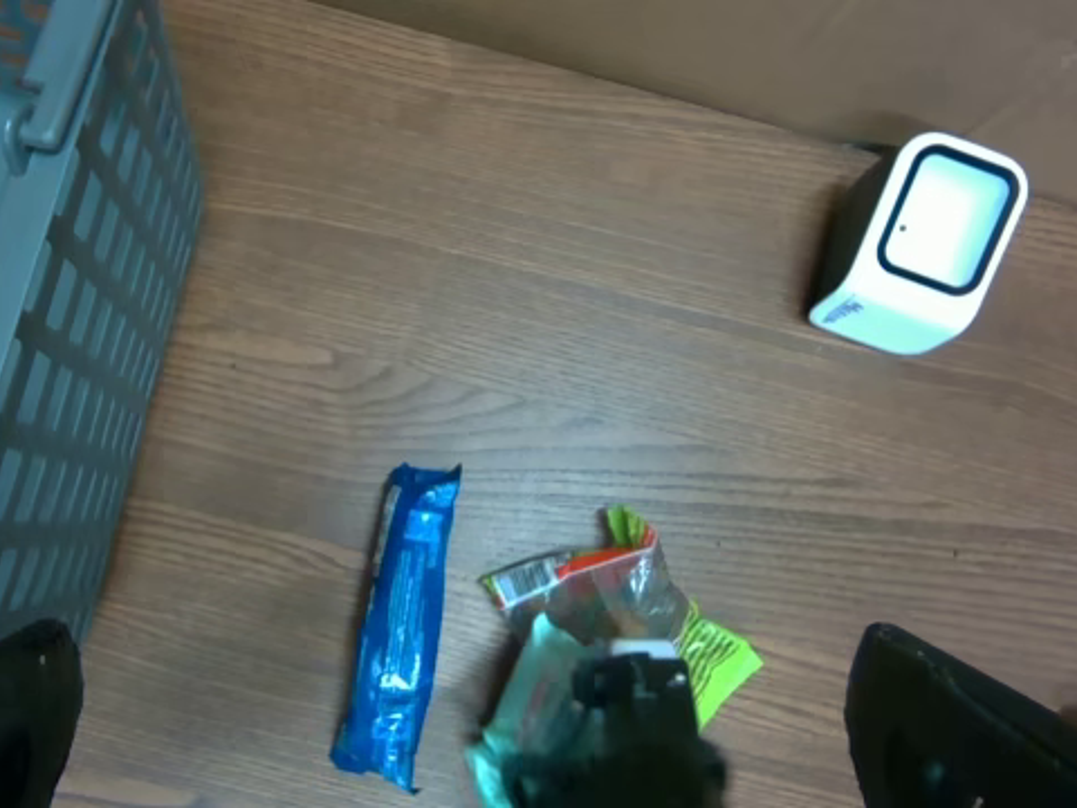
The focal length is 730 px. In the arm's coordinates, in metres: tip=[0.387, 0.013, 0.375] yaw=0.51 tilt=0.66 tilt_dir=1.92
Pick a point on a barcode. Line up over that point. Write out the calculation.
Barcode: pixel (528, 580)
Where the gripper would land: (379, 573)
Gap right in the picture: about 0.093 m
Gap up in the picture: about -0.003 m
Picture right, in the arm's axes = (cos(yaw), sin(yaw)) = (cos(0.51), sin(0.51)) = (0.873, 0.488)
Picture up, in the arm's axes = (-sin(yaw), cos(yaw)) = (-0.488, 0.873)
Move = gap right * picture right + gap up * picture up = 0.093 * (0.873, 0.488) + (-0.003) * (-0.488, 0.873) = (0.083, 0.043) m
Goal = tip + move = (0.387, 0.013) + (0.083, 0.043) = (0.470, 0.056) m
Length of the move = sqrt(0.083^2 + 0.043^2) = 0.093 m
Lined up before moving (within 0.02 m)? 0.093 >= 0.02, so no
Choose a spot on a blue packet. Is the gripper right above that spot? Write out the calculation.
Blue packet: pixel (378, 739)
Where the gripper would land: (379, 573)
Gap right in the picture: about 0.003 m
Gap up in the picture: about -0.093 m
Picture right, in the arm's axes = (cos(yaw), sin(yaw)) = (cos(0.51), sin(0.51)) = (0.873, 0.488)
Picture up, in the arm's axes = (-sin(yaw), cos(yaw)) = (-0.488, 0.873)
Move = gap right * picture right + gap up * picture up = 0.003 * (0.873, 0.488) + (-0.093) * (-0.488, 0.873) = (0.048, -0.080) m
Goal = tip + move = (0.387, 0.013) + (0.048, -0.080) = (0.435, -0.067) m
Length of the move = sqrt(0.048^2 + (-0.080)^2) = 0.093 m
Lined up (within 0.02 m)? 0.093 >= 0.02, so no
